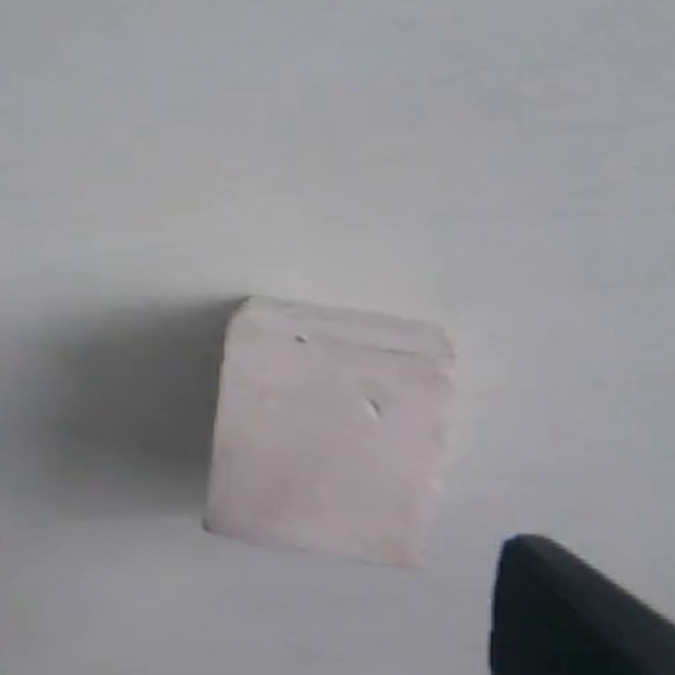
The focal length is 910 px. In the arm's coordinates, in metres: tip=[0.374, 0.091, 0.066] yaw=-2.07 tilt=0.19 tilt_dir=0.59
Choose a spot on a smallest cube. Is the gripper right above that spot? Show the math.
Smallest cube: at (333, 395)
Going straight down, the gripper lands at: (264, 479)
Offset right in the picture ≈ 0.011 m
Offset up in the picture ≈ 0.015 m
Picture right, in the arm's axes = (cos(yaw), sin(yaw)) = (cos(-2.07), sin(-2.07)) = (-0.479, -0.878)
Picture up, in the arm's axes = (-sin(yaw), cos(yaw)) = (0.878, -0.479)
Move = offset right · picture right + offset up · picture up = 0.011 · (-0.479, -0.878) + 0.015 · (0.878, -0.479) = (0.008, -0.017) m
New position = tip + move = (0.374, 0.091) + (0.008, -0.017) = (0.382, 0.074) m
Distance to move = √(0.008² + (-0.017)²) = 0.019 m
Lined up (within 0.02 m)? 0.019 < 0.02, so yes
